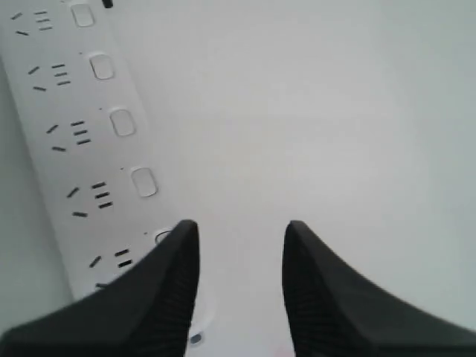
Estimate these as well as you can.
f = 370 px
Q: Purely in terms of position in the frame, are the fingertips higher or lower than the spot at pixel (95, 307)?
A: Higher.
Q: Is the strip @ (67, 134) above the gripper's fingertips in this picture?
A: Yes.
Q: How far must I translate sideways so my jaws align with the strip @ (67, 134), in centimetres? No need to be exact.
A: Left: 10 centimetres.
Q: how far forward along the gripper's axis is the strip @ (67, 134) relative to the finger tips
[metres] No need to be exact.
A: Approx. 0.12 metres.
